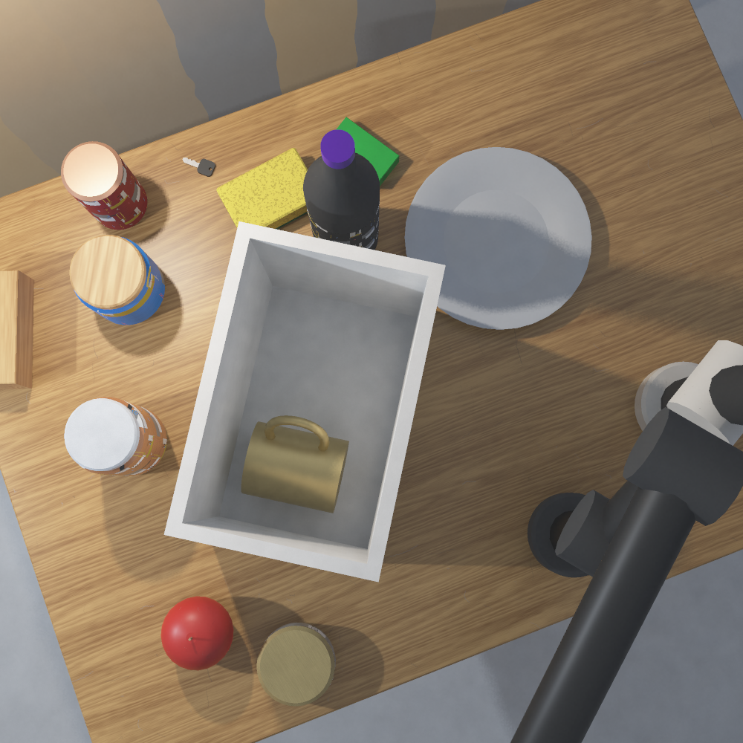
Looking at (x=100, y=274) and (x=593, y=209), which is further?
(x=593, y=209)

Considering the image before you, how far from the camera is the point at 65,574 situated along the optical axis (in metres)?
1.089

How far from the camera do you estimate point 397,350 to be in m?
1.117

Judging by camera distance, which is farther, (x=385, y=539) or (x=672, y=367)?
(x=672, y=367)

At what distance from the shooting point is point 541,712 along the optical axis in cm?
83.9

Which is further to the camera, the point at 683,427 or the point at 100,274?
the point at 100,274

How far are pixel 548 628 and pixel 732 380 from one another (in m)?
0.915

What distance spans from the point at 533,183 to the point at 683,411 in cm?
33.8

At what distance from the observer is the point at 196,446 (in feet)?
2.910

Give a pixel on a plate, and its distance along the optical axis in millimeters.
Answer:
(501,236), 1133 millimeters

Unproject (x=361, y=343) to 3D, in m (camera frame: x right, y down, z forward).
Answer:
(-0.012, -0.032, 1.118)

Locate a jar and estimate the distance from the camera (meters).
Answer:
(114, 437), 0.972 meters

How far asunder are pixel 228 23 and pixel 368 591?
2.258 feet

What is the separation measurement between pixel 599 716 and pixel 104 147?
1264mm

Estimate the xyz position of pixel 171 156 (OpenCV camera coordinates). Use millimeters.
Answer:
(-239, -256, 1148)

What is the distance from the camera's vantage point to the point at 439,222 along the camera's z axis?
1.132 meters

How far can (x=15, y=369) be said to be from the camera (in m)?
1.064

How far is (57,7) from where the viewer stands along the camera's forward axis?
3.259 ft

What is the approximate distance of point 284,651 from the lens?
1.045 meters
